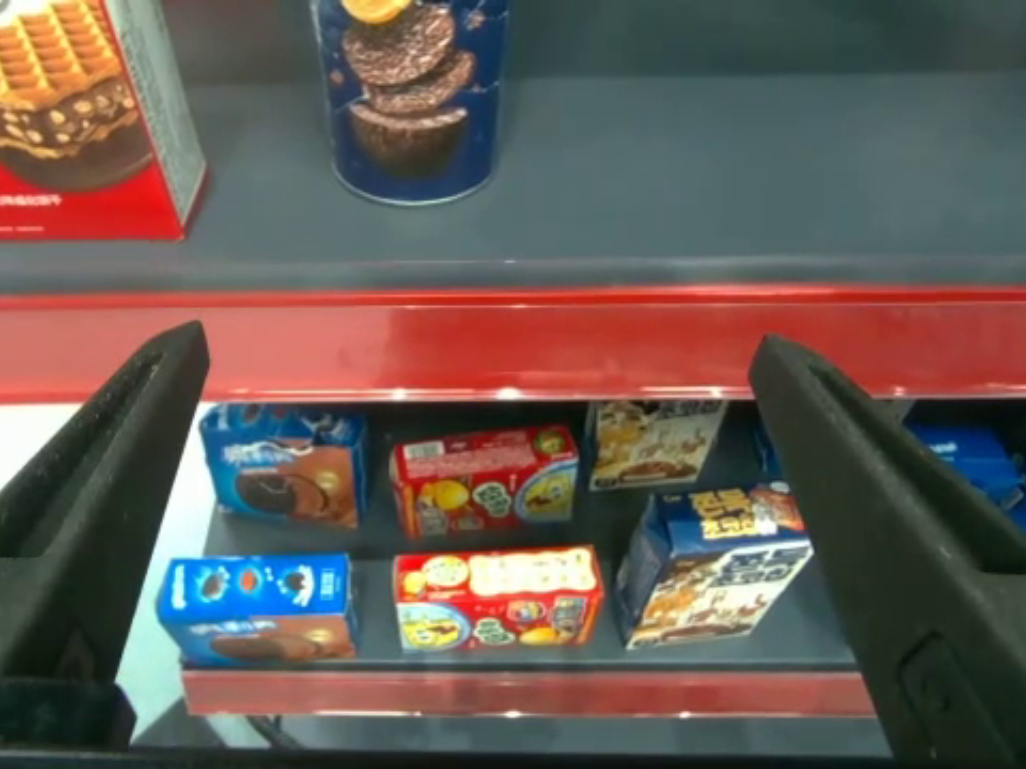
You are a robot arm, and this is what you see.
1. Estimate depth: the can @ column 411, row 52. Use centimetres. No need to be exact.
Somewhere near 24 centimetres.
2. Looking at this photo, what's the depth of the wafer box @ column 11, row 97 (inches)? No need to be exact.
About 9 inches.
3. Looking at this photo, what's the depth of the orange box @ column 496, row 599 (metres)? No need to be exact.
Roughly 0.53 metres.
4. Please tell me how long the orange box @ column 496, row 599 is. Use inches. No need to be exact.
It measures roughly 6 inches.
